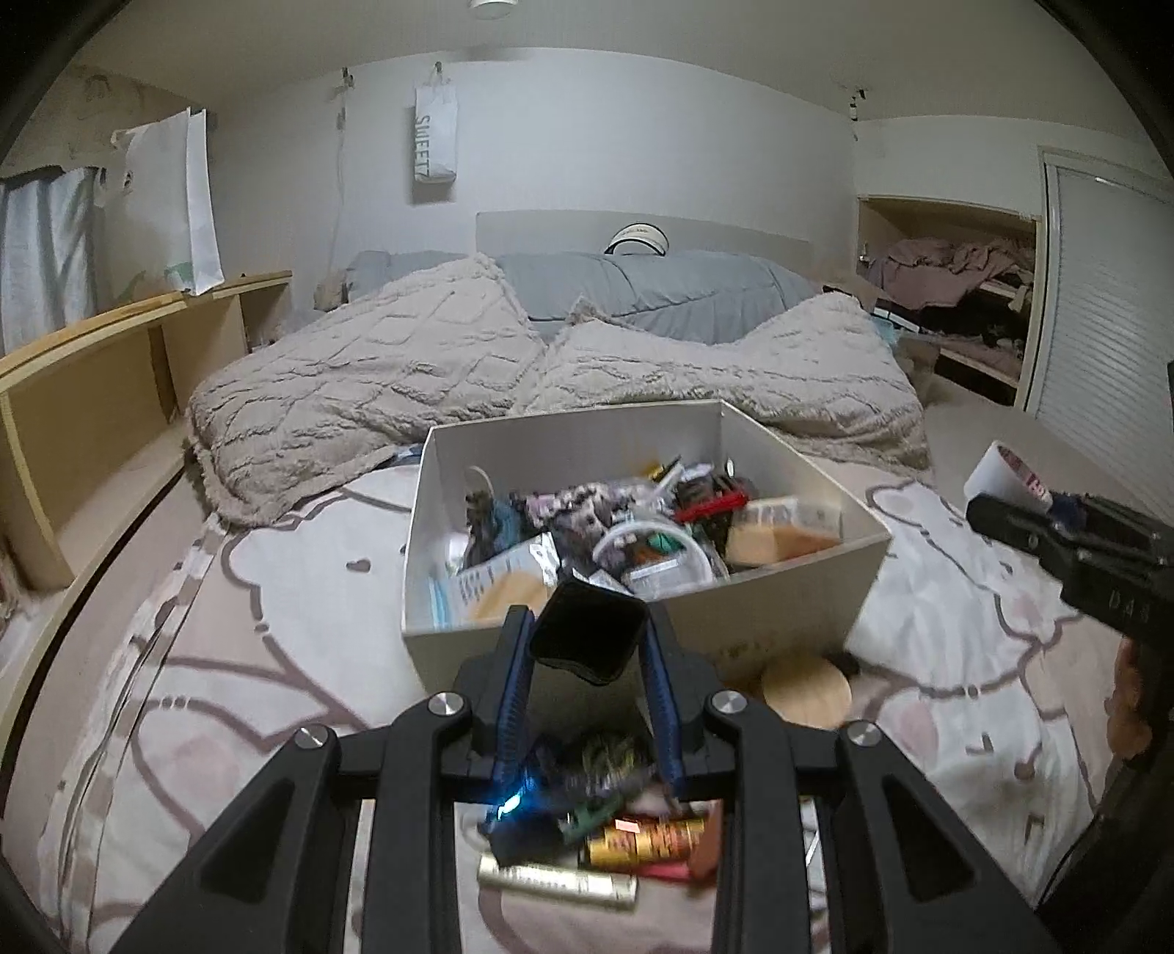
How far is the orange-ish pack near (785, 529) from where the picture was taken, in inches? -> 11.5 in.
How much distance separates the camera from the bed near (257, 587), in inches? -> 13.1 in.
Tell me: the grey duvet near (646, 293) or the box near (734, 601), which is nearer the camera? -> The box.
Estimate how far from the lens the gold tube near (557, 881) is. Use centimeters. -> 16.6 cm.
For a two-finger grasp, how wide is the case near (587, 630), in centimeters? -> 2.6 cm.
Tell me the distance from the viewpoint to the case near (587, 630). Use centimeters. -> 11.2 cm.
